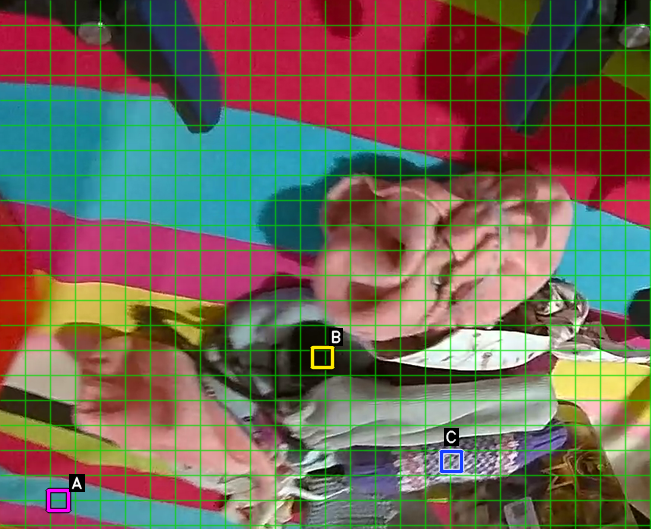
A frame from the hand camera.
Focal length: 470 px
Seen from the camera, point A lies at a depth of 39.2 cm.
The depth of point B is 21.9 cm.
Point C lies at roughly 22.7 cm from the camera.
